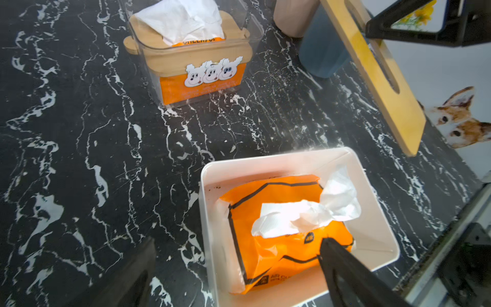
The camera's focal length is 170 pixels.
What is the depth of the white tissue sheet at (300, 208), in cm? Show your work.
Real size ~ 10.2 cm
Edge pixels: (253, 224), (355, 190)
Size in the image = sqrt((355 - 253)**2 + (224 - 190)**2) = 108 px
Depth = focal length * real size / size in the image = 170 * 10.2 / 108 = 16.1 cm
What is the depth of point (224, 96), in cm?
32.6
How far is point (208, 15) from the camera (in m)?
0.240
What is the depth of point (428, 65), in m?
0.506
